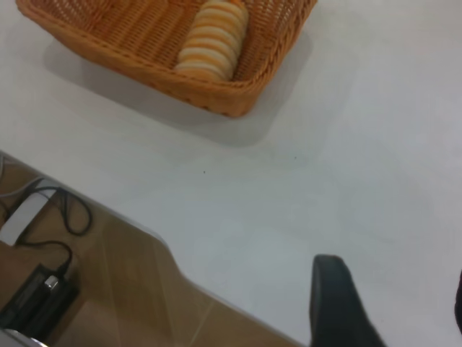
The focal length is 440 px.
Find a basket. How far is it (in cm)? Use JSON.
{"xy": [133, 37], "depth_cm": 55.6}
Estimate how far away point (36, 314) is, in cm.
117.7
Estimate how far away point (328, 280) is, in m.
0.107
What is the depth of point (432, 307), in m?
0.417
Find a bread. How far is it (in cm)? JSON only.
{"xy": [209, 53], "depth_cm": 47.3}
